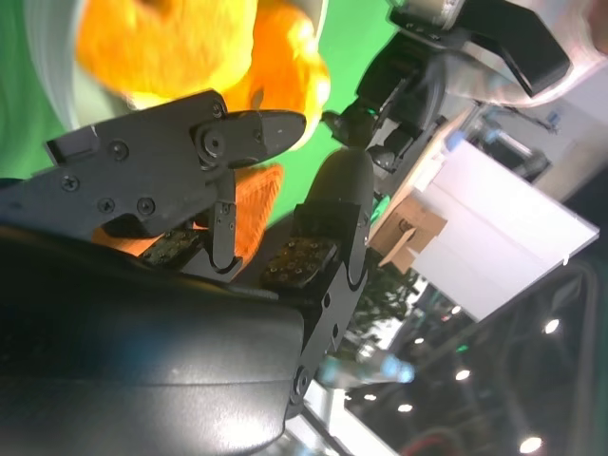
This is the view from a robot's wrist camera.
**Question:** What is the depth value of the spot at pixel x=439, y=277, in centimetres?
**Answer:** 272.1cm

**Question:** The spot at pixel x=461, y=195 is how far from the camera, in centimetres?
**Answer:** 233.9cm

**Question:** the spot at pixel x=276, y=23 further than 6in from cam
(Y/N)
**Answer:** Y

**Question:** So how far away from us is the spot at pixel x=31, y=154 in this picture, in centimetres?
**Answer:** 25.9cm

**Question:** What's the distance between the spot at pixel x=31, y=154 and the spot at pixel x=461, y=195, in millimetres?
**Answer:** 2387mm

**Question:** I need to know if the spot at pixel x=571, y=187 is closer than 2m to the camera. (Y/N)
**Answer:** N

